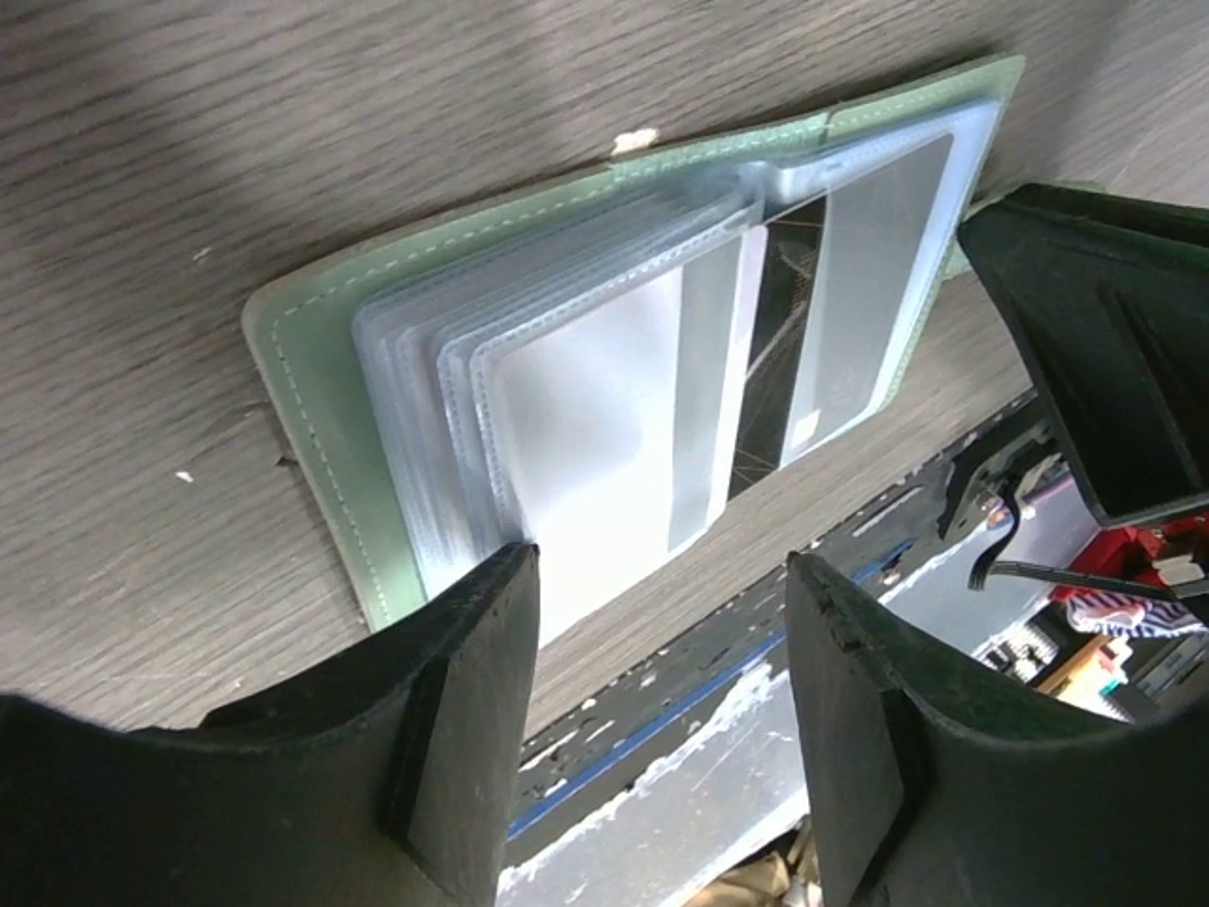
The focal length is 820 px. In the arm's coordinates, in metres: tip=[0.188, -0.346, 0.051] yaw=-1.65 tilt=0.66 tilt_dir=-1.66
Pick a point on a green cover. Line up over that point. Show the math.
Green cover: at (303, 307)
Where the gripper would land: (609, 502)
Error right in the image: about -0.034 m
Error up in the image: about 0.053 m
Image right, in the arm's axes = (cos(yaw), sin(yaw)) = (cos(-1.65), sin(-1.65)) = (-0.079, -0.997)
Image up, in the arm's axes = (-sin(yaw), cos(yaw)) = (0.997, -0.079)
Move = error right * image right + error up * image up = -0.034 * (-0.079, -0.997) + 0.053 * (0.997, -0.079) = (0.056, 0.030) m
Target = tip + move = (0.188, -0.346) + (0.056, 0.030) = (0.244, -0.316) m
Distance to move = sqrt(0.056^2 + 0.030^2) = 0.064 m
Lined up already (within 0.02 m)? 0.064 >= 0.02, so no
